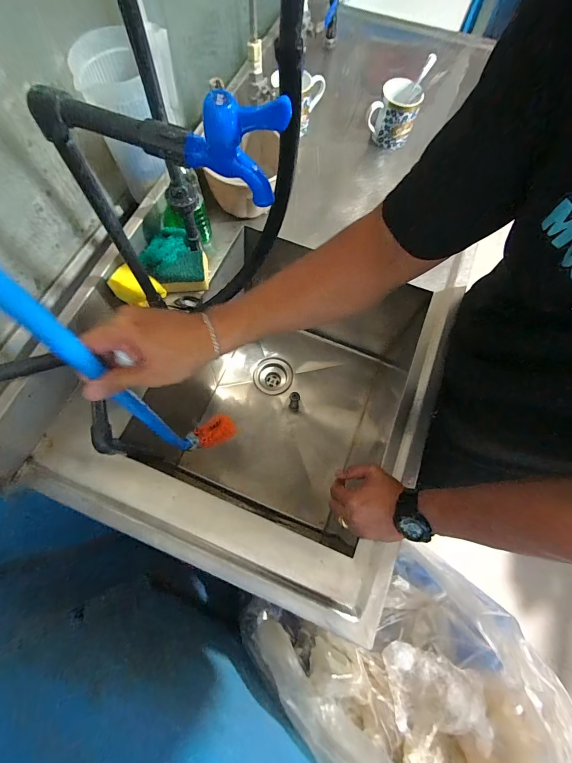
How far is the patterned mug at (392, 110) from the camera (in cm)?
77.3
